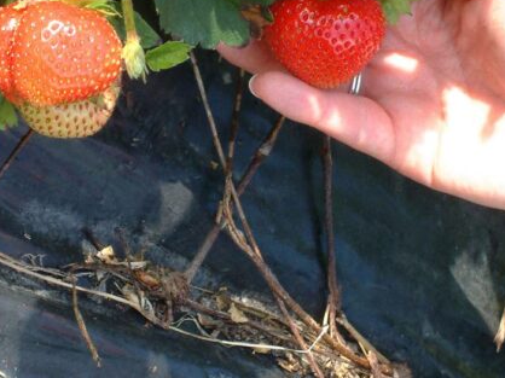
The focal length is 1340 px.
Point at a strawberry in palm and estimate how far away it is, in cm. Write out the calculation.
Location: (325, 34)
Opposite edges: (265, 41), (384, 27)
Apparent span = √((384 - 265)² + (41 - 27)²) = 120 px
Actual span ≈ 3.9 cm
Depth = focal length · actual span / apparent span = 1340 · 3.9 / 120 = 43.5 cm
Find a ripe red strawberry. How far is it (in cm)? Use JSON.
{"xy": [51, 52], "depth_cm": 38.6}
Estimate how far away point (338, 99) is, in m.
0.472
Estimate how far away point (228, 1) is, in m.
0.422
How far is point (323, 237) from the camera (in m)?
0.539
